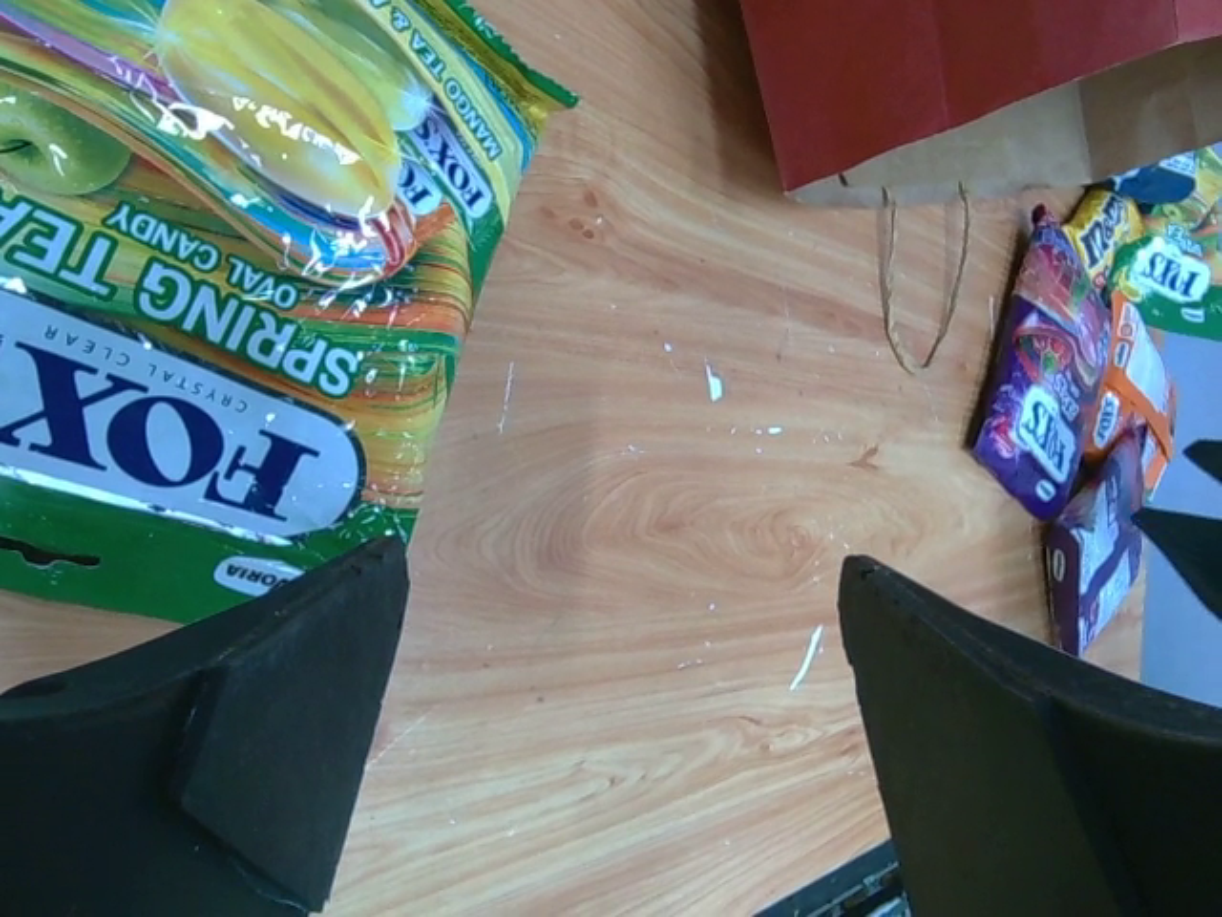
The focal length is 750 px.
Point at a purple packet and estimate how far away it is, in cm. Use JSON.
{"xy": [1045, 381], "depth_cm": 43.9}
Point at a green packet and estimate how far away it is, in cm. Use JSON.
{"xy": [243, 262], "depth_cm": 15.4}
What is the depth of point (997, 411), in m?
0.43
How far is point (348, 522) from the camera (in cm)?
18.1
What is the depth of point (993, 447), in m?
0.43
